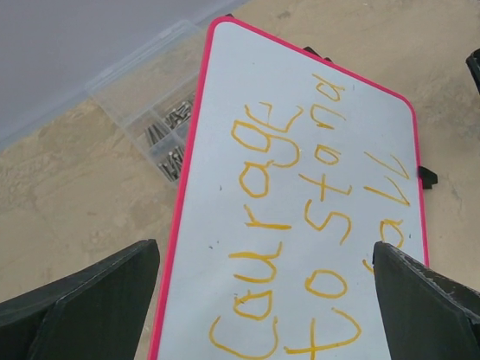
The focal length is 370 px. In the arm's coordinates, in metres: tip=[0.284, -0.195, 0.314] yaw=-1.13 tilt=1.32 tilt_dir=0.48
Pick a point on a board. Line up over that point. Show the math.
Board: pixel (301, 187)
Spot straight below the gripper: (298, 317)
Error right in the picture: about 0.006 m
Error up in the picture: about 0.118 m
Picture right, in the arm's axes = (cos(yaw), sin(yaw)) = (cos(-1.13), sin(-1.13)) = (0.427, -0.904)
Picture up, in the arm's axes = (-sin(yaw), cos(yaw)) = (0.904, 0.427)
Move = error right * picture right + error up * picture up = 0.006 * (0.427, -0.904) + 0.118 * (0.904, 0.427) = (0.109, 0.045) m
Goal = tip + move = (0.284, -0.195) + (0.109, 0.045) = (0.393, -0.150) m
Distance to move = sqrt(0.109^2 + 0.045^2) = 0.118 m
Lined up to begin with (within 0.02 m)? 0.118 >= 0.02, so no
